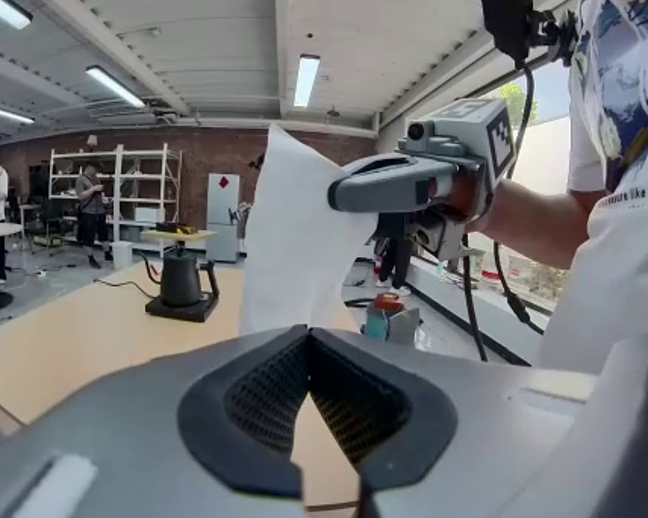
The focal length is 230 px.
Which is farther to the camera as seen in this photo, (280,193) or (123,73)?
(123,73)

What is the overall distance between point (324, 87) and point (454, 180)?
11.664 feet

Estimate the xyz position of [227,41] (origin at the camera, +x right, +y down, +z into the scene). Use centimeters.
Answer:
(-102.3, -231.4, 165.0)

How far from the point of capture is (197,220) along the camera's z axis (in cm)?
400.8

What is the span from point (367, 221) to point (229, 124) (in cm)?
437.7

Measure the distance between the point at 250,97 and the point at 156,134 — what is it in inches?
87.45

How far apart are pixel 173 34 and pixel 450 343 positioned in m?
4.167

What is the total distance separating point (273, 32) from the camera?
1.580 meters

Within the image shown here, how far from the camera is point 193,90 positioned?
105.52 inches

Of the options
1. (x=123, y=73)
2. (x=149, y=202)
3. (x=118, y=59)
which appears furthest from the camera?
(x=149, y=202)

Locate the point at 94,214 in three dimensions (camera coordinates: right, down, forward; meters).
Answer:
(-3.408, -0.520, 2.428)

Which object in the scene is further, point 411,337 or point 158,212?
point 158,212

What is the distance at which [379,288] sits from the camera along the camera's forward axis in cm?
319.6

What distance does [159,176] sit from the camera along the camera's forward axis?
311.4 centimetres

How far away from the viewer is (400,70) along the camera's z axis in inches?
86.12

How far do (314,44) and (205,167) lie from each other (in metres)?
3.012

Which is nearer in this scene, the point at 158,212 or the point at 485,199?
the point at 485,199

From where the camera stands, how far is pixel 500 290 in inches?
77.00

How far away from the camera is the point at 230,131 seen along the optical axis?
11.984 feet

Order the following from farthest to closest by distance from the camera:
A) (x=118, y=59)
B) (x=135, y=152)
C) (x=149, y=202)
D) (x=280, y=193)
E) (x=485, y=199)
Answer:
1. (x=149, y=202)
2. (x=135, y=152)
3. (x=118, y=59)
4. (x=485, y=199)
5. (x=280, y=193)

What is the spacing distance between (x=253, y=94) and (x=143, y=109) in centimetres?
209.4

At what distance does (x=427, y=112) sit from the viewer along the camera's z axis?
110.19 inches

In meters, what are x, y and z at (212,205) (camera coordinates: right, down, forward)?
(-1.894, -0.877, 3.534)
